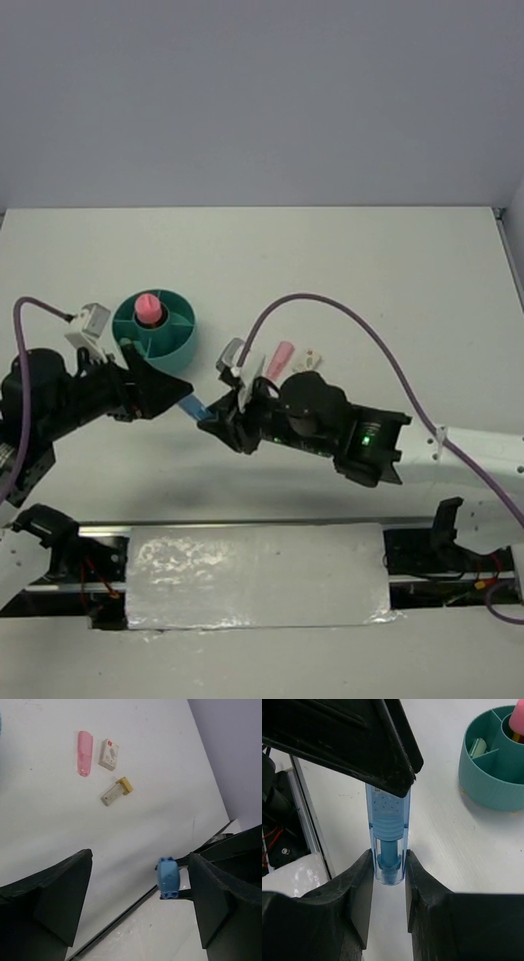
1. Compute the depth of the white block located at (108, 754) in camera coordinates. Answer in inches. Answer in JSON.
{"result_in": 16.6}
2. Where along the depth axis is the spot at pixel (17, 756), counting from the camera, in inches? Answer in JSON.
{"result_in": 12.8}
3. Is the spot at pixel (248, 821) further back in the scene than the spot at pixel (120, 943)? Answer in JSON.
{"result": true}
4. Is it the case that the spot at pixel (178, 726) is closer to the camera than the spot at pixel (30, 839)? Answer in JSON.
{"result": false}
